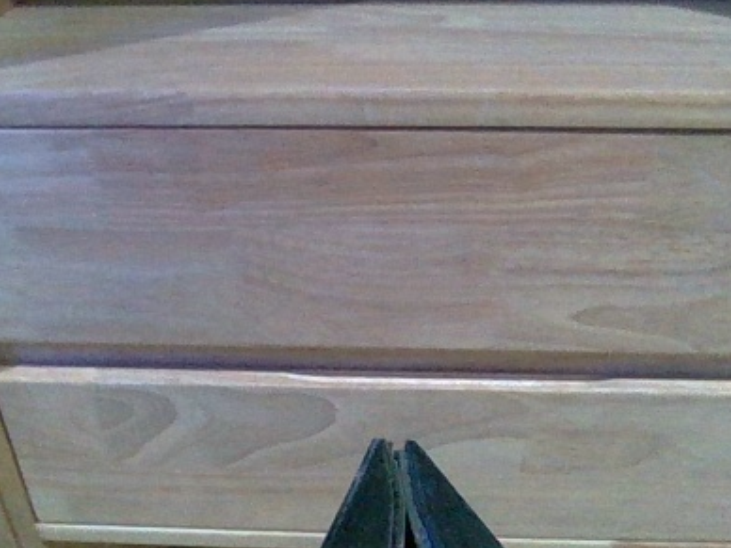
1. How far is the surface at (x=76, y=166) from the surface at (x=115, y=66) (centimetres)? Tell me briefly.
That's roughly 5.7 cm.
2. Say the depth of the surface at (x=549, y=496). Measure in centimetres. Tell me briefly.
49.4 cm or so.
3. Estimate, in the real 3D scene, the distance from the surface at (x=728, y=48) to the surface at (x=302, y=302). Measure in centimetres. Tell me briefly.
Roughly 26.3 cm.
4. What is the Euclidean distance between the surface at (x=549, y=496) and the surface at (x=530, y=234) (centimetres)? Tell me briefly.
Just about 20.4 cm.
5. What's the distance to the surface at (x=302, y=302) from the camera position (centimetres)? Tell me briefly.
That's 40.6 cm.
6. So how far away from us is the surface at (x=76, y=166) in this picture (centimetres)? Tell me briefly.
It's roughly 36.2 cm from the lens.
